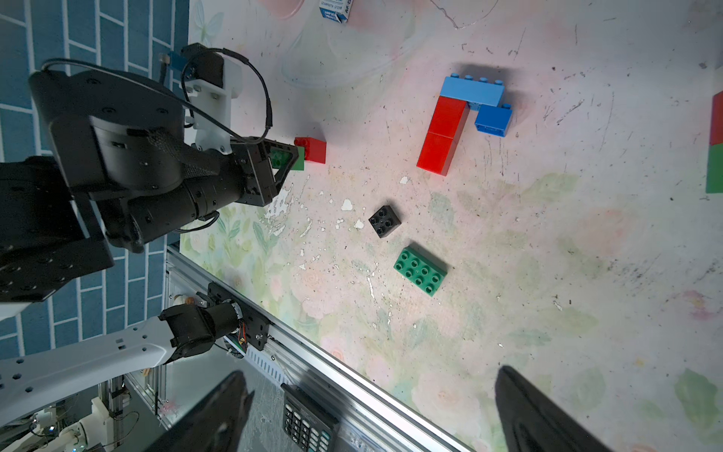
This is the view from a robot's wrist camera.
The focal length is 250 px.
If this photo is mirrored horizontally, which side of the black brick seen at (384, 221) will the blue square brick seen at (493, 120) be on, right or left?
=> left
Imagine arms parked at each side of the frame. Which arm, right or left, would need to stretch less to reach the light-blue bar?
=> right
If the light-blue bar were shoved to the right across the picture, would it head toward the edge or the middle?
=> the edge
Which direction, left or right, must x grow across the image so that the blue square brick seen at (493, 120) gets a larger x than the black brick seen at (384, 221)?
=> right
